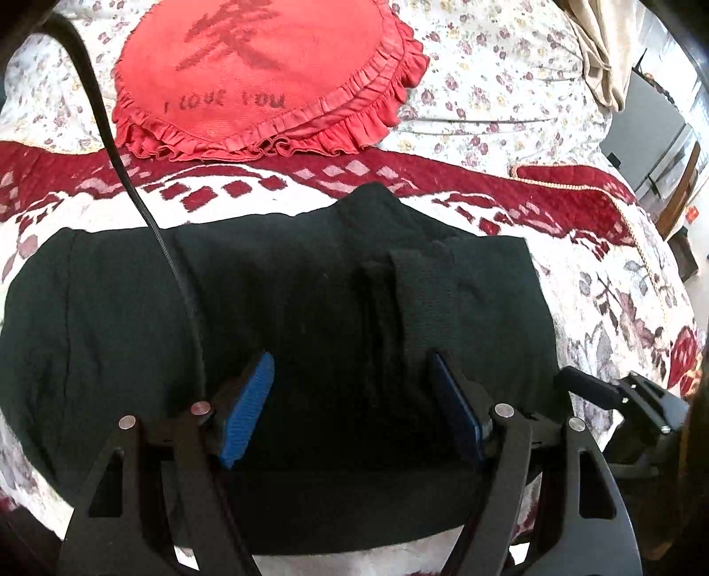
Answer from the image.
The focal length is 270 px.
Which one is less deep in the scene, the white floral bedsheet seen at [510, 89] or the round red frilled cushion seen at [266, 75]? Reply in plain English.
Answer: Depth-wise, of the white floral bedsheet seen at [510, 89] and the round red frilled cushion seen at [266, 75], the nearer is the round red frilled cushion.
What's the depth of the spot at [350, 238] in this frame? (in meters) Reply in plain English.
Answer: The spot at [350, 238] has a depth from the camera of 0.16 m.
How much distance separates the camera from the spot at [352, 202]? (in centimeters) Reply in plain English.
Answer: In this image, the depth of the spot at [352, 202] is roughly 18 cm.
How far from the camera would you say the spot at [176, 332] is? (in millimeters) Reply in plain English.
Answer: The spot at [176, 332] has a depth from the camera of 105 mm.
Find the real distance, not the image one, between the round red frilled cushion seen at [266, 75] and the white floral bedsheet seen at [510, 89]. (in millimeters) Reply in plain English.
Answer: The real-world distance between the round red frilled cushion seen at [266, 75] and the white floral bedsheet seen at [510, 89] is approximately 482 mm.
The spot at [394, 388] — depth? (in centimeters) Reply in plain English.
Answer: The spot at [394, 388] is at a depth of 11 cm.
